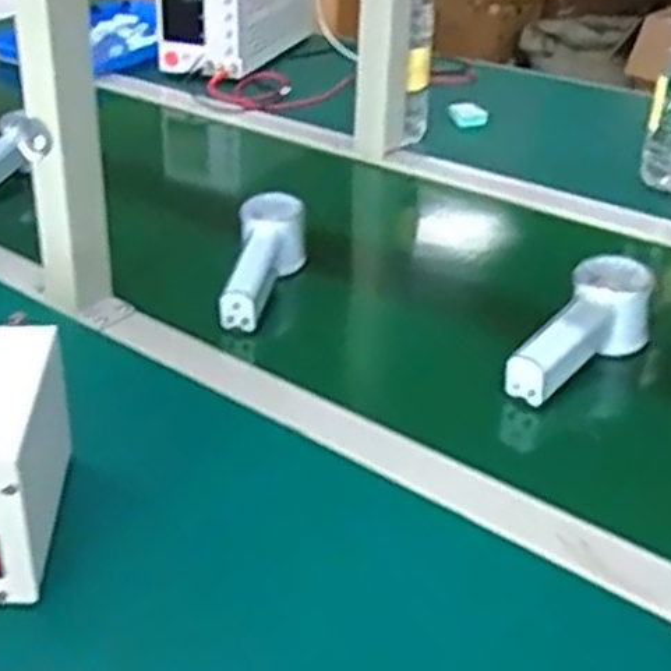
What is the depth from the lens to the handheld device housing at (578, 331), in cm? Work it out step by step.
Edge pixels: (641, 262), (534, 408)
Physical size parallel to the image plane ≈ 13.3 cm
Size in the image = √((641 − 534)² + (408 − 262)²) = 181 px
Focal length ≈ 980 px
Distance from the camera = focal length × physical size / size in the image = 980 × 13.3 / 181 = 72.0 cm
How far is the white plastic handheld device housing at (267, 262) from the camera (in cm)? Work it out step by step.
Edge pixels: (280, 191), (248, 333)
Physical size parallel to the image plane ≈ 12.3 cm
Size in the image = √((280 − 248)² + (333 − 191)²) = 146 px
Distance from the camera = focal length × physical size / size in the image = 980 × 12.3 / 146 = 82.6 cm
